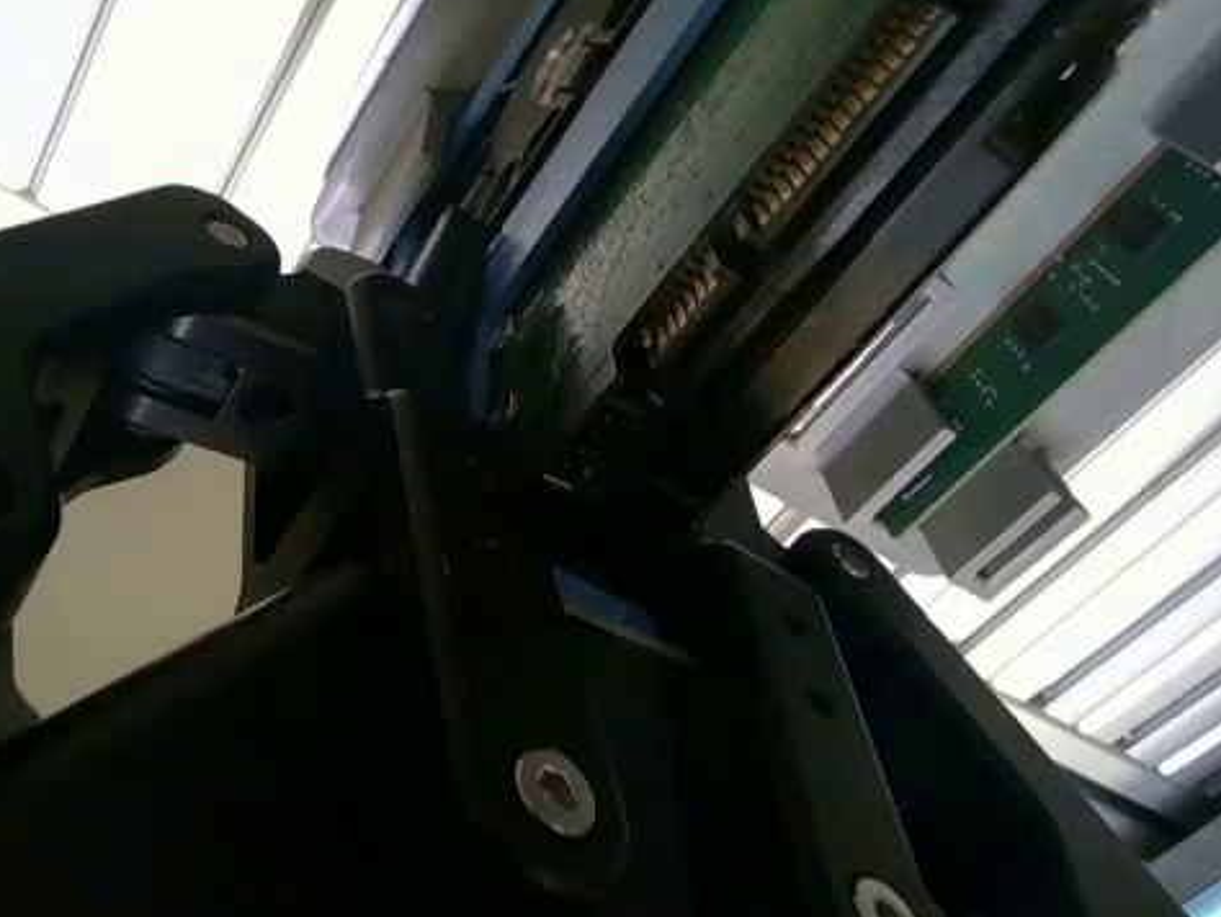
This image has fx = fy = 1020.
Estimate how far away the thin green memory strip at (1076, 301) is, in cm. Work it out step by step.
Real size ≈ 2.1 cm
Edges: (1045, 268), (1112, 340)
Size in the image = sqrt((1112 - 1045)^2 + (340 - 268)^2) = 98 px
Distance from the camera = focal length * real size / size in the image = 1020 * 2.1 / 98 = 21.9 cm
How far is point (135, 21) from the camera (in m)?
0.22
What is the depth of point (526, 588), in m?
0.08
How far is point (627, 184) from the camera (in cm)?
12.2
